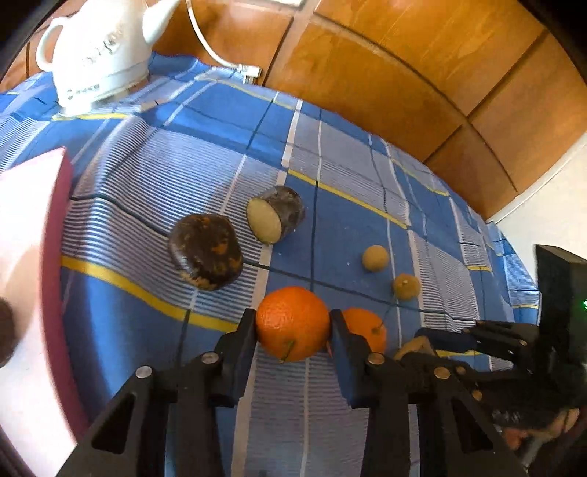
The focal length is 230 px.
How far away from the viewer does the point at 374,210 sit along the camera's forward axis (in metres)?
0.25

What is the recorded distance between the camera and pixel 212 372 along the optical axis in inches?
2.86

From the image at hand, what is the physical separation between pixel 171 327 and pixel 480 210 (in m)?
0.81

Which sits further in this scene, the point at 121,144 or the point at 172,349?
the point at 121,144

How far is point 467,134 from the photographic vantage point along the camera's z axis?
0.33 m

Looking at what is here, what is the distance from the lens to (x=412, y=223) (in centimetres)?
27.2

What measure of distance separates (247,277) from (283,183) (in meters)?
0.10

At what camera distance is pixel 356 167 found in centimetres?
27.5

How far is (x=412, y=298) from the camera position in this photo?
21.1 centimetres

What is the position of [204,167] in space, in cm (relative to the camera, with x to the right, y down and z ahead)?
(-7.5, -7.6, 17.3)

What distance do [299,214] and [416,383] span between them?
128mm

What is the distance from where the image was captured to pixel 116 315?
8.7 cm

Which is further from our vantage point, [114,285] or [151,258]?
[151,258]

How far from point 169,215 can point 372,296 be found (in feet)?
0.58

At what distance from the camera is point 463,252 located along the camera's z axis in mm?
324

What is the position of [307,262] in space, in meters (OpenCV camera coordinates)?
(0.012, 0.005, 0.176)

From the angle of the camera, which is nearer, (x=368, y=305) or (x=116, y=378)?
(x=116, y=378)

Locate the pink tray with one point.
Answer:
[22, 228]
